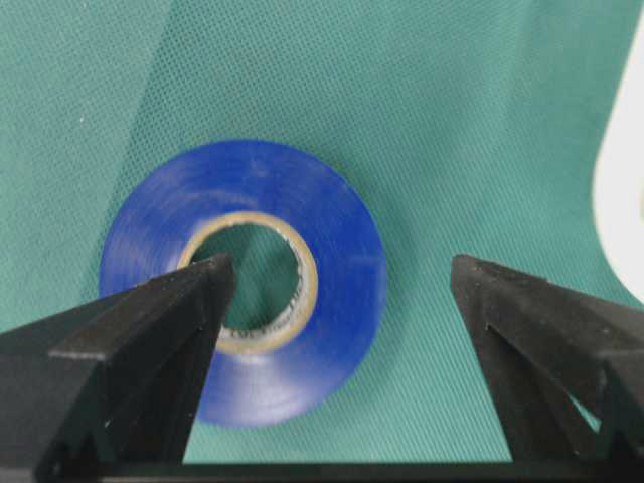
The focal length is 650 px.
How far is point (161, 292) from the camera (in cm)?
12.1
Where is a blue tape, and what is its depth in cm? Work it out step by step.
Pixel: (336, 302)
Edge pixels: (162, 165), (342, 384)
Size in the image = sqrt((342 - 162)**2 + (384 - 165)**2) = 283 px
Actual size ~ 7.7 cm
Depth = focal length * actual size / size in the image = 650 * 7.7 / 283 = 17.7 cm
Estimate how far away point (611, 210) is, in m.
0.16
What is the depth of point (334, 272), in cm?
18.0
